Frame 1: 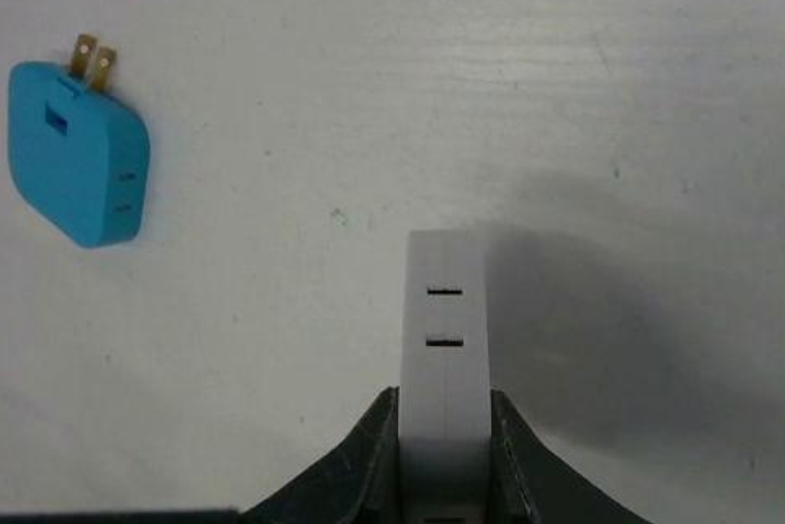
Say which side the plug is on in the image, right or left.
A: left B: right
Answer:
A
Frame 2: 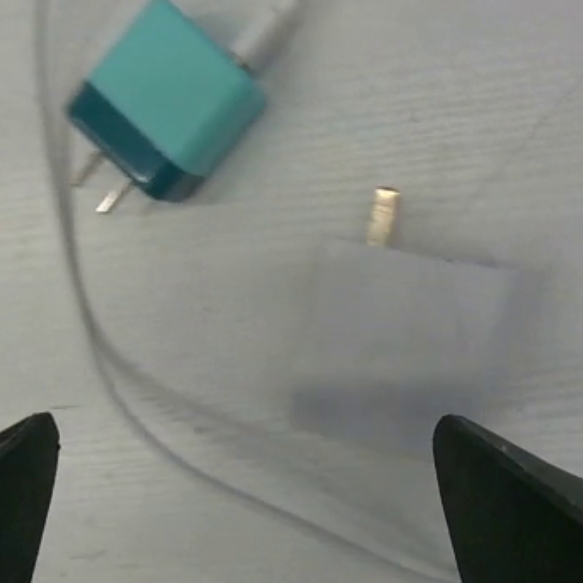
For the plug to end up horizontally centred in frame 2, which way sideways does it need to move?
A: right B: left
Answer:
A
